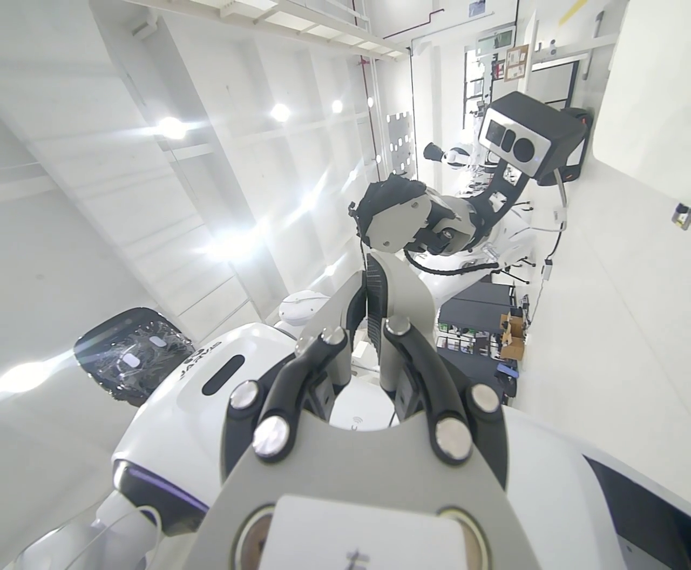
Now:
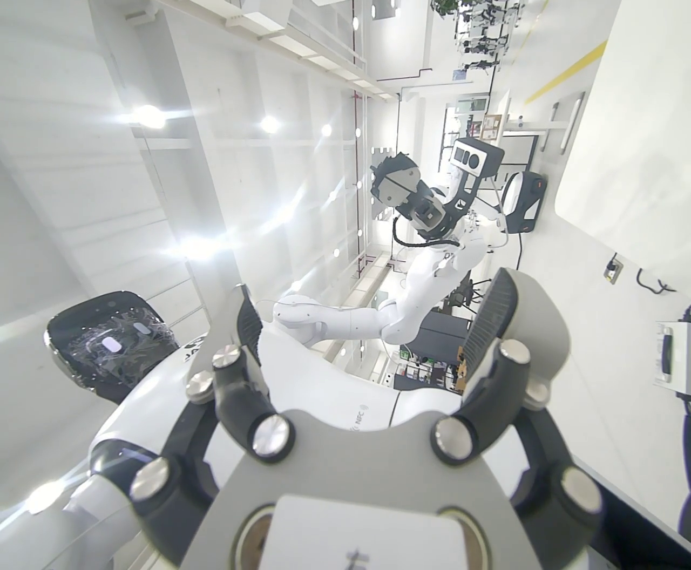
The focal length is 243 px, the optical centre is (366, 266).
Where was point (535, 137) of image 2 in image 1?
[575, 63]
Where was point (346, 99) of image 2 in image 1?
[353, 67]
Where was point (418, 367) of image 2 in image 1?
[459, 338]
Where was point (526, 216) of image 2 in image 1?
[568, 162]
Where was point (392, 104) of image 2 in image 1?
[403, 61]
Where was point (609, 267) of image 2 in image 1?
[679, 210]
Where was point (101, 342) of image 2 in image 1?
[122, 359]
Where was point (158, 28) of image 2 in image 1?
[161, 36]
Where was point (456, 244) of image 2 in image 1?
moved
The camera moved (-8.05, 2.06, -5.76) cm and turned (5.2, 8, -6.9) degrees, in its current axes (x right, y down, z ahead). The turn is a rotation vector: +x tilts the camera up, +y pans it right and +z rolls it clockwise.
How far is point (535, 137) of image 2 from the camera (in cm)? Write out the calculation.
Same point in image 1: (575, 63)
Lens distortion: small
With the camera's turn undone = (575, 63) rotated by (-5.2, -8, 6.9) degrees = (530, 135)
Shift in x = 530 - 535 = -5 px, too small to triangulate
Depth by eye ≈ 292.3 cm
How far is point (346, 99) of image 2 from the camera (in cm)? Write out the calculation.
Same point in image 1: (353, 67)
Lens distortion: small
With the camera's turn undone = (353, 67) rotated by (-5.2, -8, 6.9) degrees = (342, 98)
Shift in x = 342 - 346 = -4 px, too small to triangulate
Depth by eye ≈ 658.1 cm
